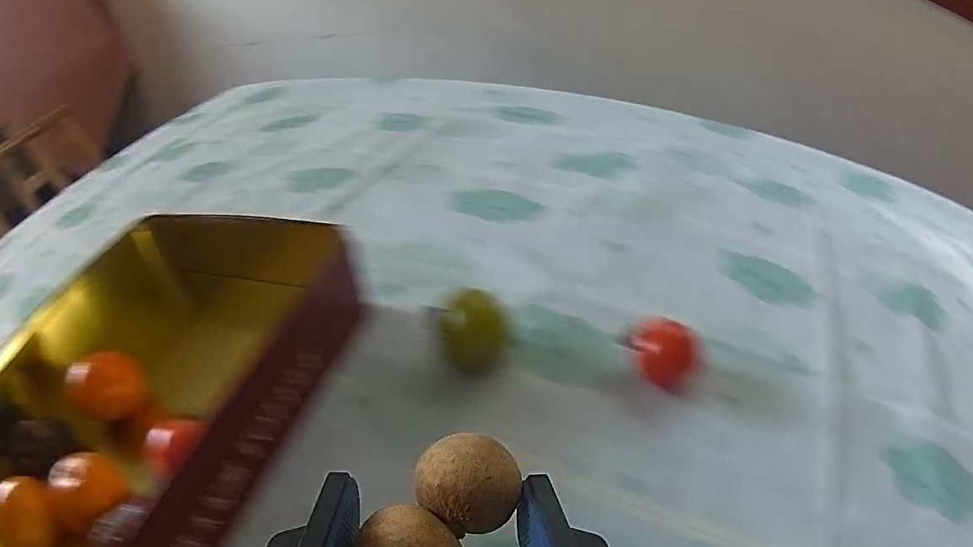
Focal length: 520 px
In a horizontally mirrored copy of this shot, the small red tomato seen at 666,348 sits on which side of the green tomato seen at 472,322, left or right?
(A) left
(B) right
Answer:
(A) left
Which horizontal direction in the image must a gripper holding the green tomato seen at 472,322 go to deliver it to the small red tomato seen at 666,348, left or right?
(A) right
(B) left
Answer:
(A) right
